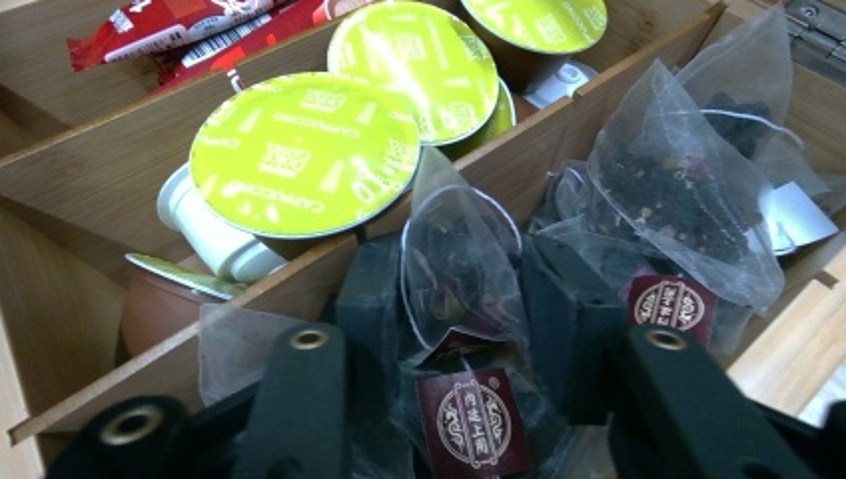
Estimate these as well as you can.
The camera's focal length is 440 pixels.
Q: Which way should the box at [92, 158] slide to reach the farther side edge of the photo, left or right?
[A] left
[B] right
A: [B]
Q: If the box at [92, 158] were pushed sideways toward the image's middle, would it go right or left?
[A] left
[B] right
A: [B]
